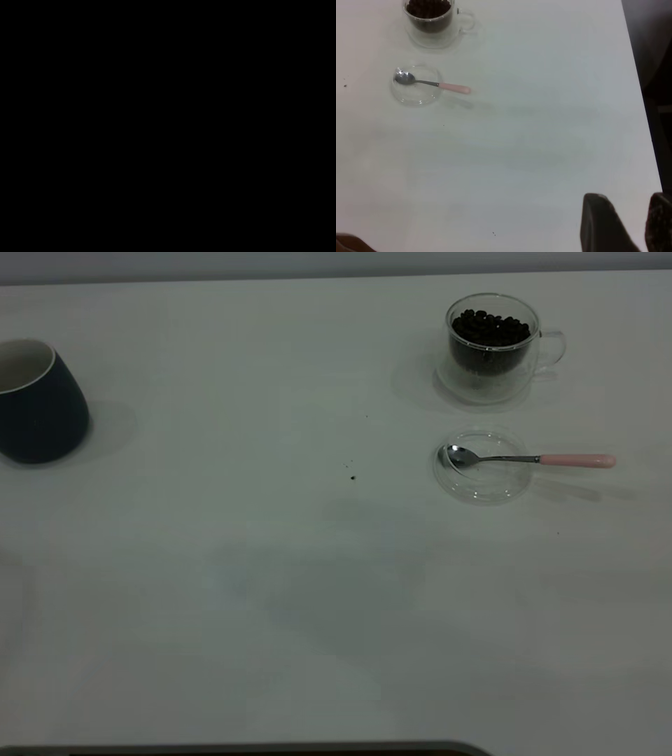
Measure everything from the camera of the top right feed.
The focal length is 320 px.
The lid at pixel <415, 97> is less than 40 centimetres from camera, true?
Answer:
No.
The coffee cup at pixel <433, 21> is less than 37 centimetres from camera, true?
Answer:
No.
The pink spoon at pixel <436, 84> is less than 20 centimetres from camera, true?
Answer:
No.
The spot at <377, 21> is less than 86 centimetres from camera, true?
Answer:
Yes.
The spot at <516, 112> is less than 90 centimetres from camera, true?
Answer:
Yes.
